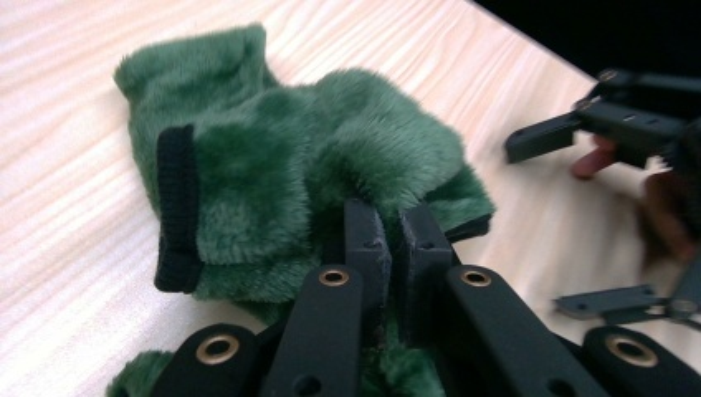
Prompt: Give an estimate of the distance between the black cuff at x=174, y=207 and the spot at pixel x=402, y=81. Give it in inches.
Response: 7.7 inches

Prompt: Depth to the spot at pixel x=556, y=278, please. Give it in inches.
Response: 7.8 inches

Prompt: Please report the distance between the lens and the spot at pixel x=354, y=32. Give it in inches.
Response: 10.2 inches

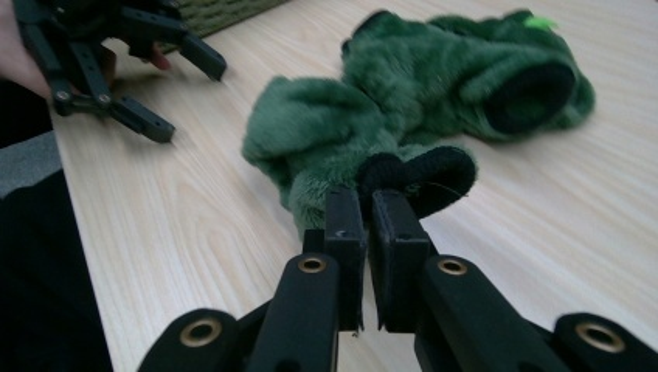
Prompt: Give an estimate of the distance between the spot at pixel x=196, y=177 and the spot at pixel x=523, y=175. Give it in inches.
Response: 8.5 inches

Prompt: Depth to the spot at pixel x=402, y=210, please. Give it in inches.
Response: 3.3 inches

Prompt: Please report the distance between the lens and the green plush garment at x=419, y=93. Give it in inches.
Response: 8.0 inches

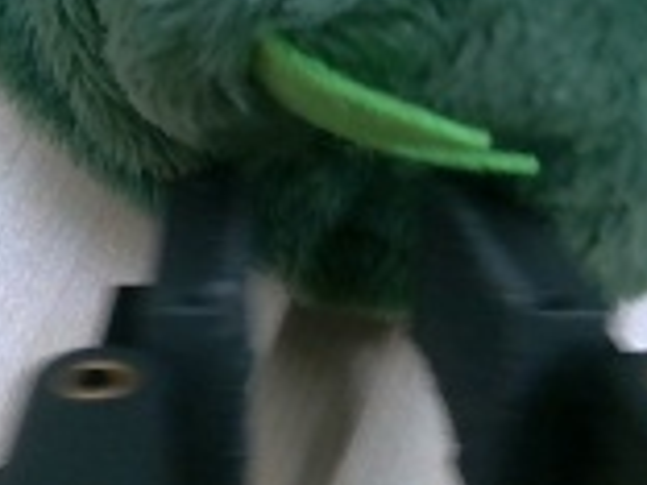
Prompt: Give an estimate of the distance between the spot at pixel x=197, y=312 and the bright green felt strip at x=375, y=122. Give it in inches.
Response: 0.9 inches

Prompt: Depth to the spot at pixel x=26, y=304, please. Give it in inches.
Response: 5.0 inches

Prompt: Please report the distance between the lens and the spot at pixel x=632, y=97. Give it in inches.
Response: 3.2 inches

